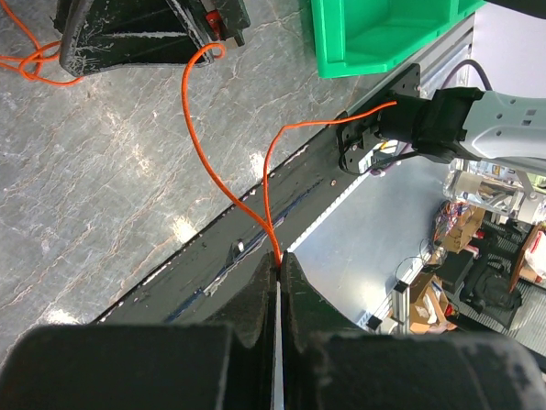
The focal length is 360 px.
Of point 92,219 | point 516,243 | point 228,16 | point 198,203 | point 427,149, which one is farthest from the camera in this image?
point 516,243

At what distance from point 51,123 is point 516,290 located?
13.937 ft

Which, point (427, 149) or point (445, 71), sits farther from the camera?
point (445, 71)

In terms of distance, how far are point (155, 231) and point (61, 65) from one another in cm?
17.0

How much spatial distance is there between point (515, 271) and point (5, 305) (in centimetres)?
379.4

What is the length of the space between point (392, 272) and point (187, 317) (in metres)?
0.538

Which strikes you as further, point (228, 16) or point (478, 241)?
point (478, 241)

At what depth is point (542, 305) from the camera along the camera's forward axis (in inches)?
133.80

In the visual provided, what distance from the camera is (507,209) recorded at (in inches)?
29.63

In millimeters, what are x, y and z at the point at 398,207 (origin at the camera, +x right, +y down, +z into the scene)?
(243, 6, 688)

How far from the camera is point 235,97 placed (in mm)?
337

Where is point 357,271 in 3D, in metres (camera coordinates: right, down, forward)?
(0.156, 0.124, 0.659)

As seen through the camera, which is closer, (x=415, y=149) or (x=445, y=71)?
(x=415, y=149)

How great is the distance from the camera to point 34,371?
3.1 centimetres

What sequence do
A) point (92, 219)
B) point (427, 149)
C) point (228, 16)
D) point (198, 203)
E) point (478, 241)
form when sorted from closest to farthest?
point (228, 16) → point (92, 219) → point (198, 203) → point (427, 149) → point (478, 241)

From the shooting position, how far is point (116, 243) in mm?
303

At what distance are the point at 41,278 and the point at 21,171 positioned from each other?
8.4 cm

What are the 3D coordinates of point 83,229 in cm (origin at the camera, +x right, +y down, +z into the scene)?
(-14.6, 1.9, 28.0)

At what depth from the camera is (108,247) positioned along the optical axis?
29.9cm

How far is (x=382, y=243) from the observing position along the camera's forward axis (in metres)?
0.694

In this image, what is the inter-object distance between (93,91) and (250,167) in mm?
168

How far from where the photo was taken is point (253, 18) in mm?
320

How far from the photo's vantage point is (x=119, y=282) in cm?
31.9
